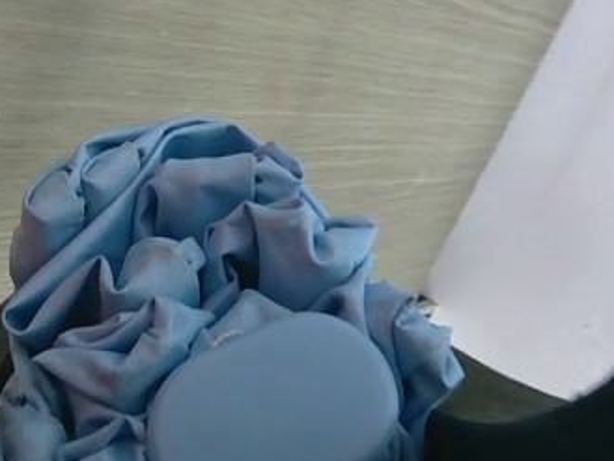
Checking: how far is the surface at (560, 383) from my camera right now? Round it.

It's 0.71 m away.

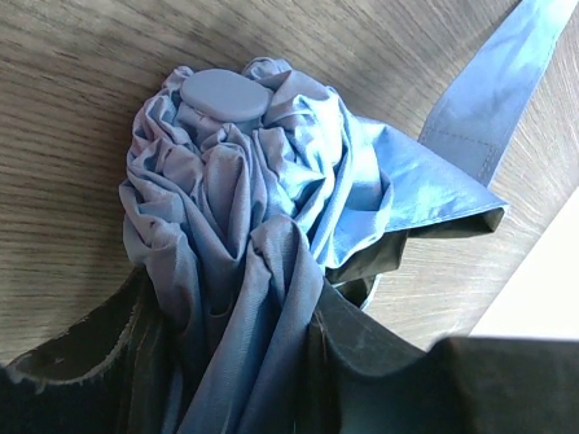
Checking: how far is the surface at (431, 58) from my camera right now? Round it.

It's 0.21 m away.

